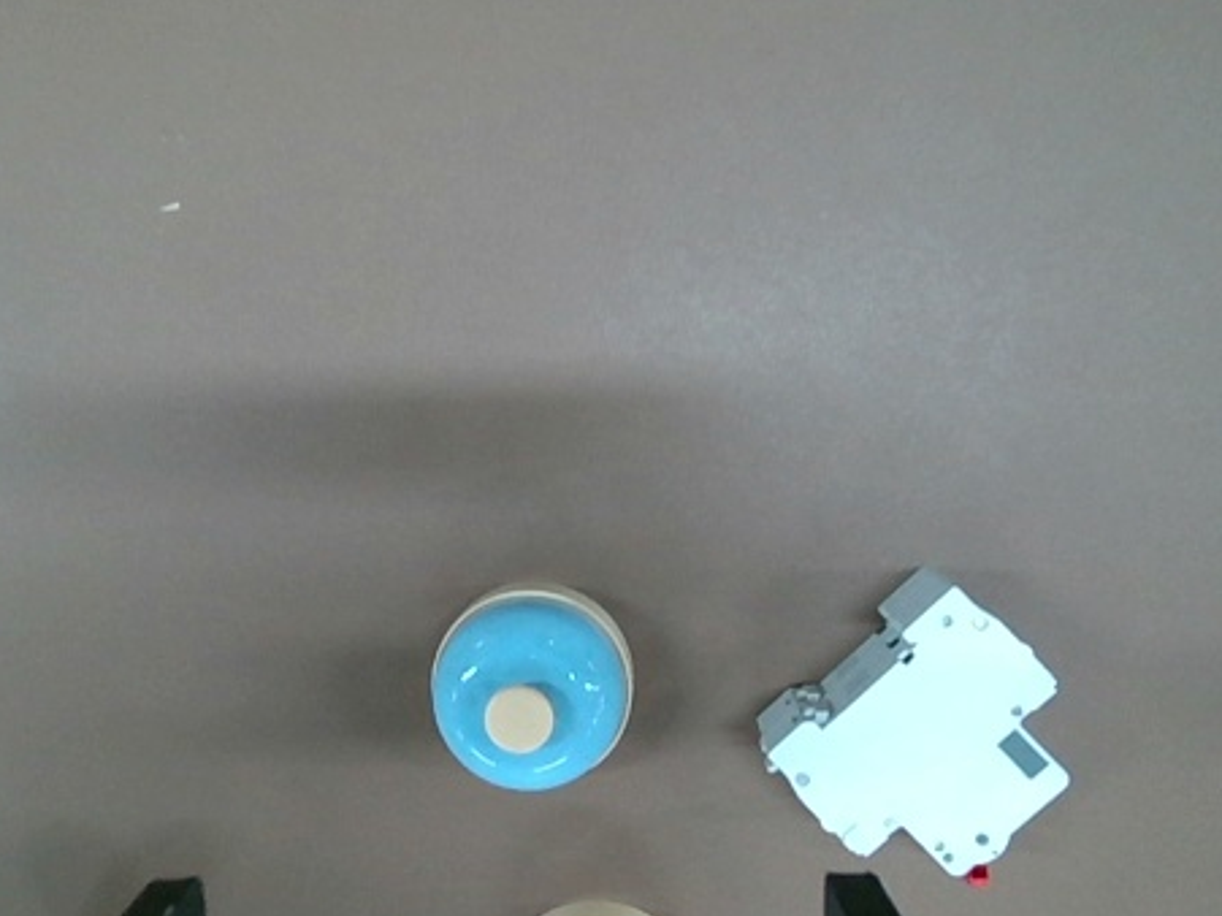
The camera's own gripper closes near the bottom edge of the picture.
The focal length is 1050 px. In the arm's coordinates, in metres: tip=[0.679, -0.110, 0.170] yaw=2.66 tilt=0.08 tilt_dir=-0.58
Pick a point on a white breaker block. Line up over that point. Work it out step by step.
White breaker block: pixel (911, 738)
Going straight down, the gripper lands at: (582, 660)
Error right in the image ≈ 0.096 m
Error up in the image ≈ -0.021 m
Image right, in the arm's axes = (cos(yaw), sin(yaw)) = (cos(2.66), sin(2.66)) = (-0.886, 0.463)
Image up, in the arm's axes = (-sin(yaw), cos(yaw)) = (-0.463, -0.886)
Move = error right × image right + error up × image up = 0.096 × (-0.886, 0.463) + (-0.021) × (-0.463, -0.886) = (-0.075, 0.063) m
Goal = tip + move = (0.679, -0.110) + (-0.075, 0.063) = (0.604, -0.047) m
Length of the move = √((-0.075)² + 0.063²) = 0.098 m
Lined up to begin with (within 0.02 m)? 0.098 ≥ 0.02, so no
